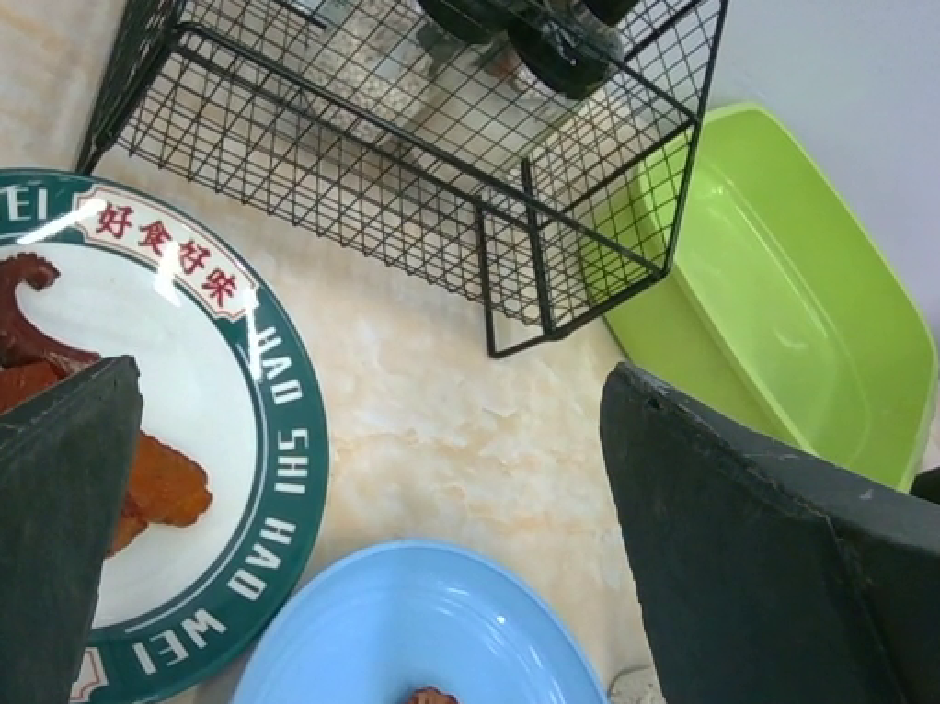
**Question:** distance from fingertips to the blue plate at pixel x=411, y=618? (Unit: inches)
**Answer:** 8.7 inches

